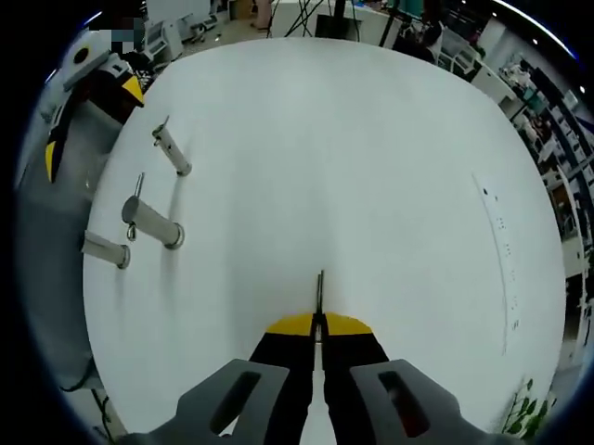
* **farther of the point at column 299, row 57 and the point at column 404, row 154:** the point at column 299, row 57
* **the point at column 429, row 107 distance to camera:** 252 millimeters
* **the point at column 446, row 209 camera range:** 183 millimeters
* **the point at column 341, row 143 camera depth:** 195 millimeters
* **shallower of the point at column 340, row 119 and the point at column 405, row 249:** the point at column 405, row 249
* **distance from the point at column 405, row 249 to the point at column 340, row 119:** 165 millimeters
